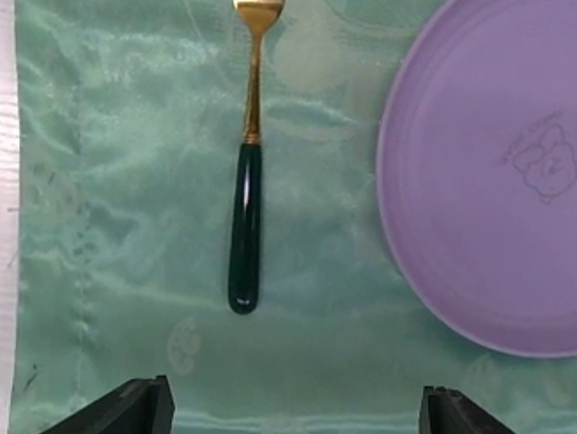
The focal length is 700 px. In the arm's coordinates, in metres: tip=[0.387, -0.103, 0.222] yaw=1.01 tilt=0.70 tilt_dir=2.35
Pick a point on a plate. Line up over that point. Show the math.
Plate: at (569, 137)
Where the gripper would land: (230, 273)
Gap right in the picture ≈ 0.173 m
Gap up in the picture ≈ 0.069 m
Picture right, in the arm's axes = (cos(yaw), sin(yaw)) = (cos(1.01), sin(1.01)) = (0.532, 0.847)
Picture up, in the arm's axes = (-sin(yaw), cos(yaw)) = (-0.847, 0.532)
Move = gap right × picture right + gap up × picture up = 0.173 × (0.532, 0.847) + 0.069 × (-0.847, 0.532) = (0.034, 0.183) m
Target = tip + move = (0.387, -0.103) + (0.034, 0.183) = (0.421, 0.080) m
Distance to move = √(0.034² + 0.183²) = 0.186 m
Lined up before the move (within 0.02 m)? 0.186 ≥ 0.02, so no
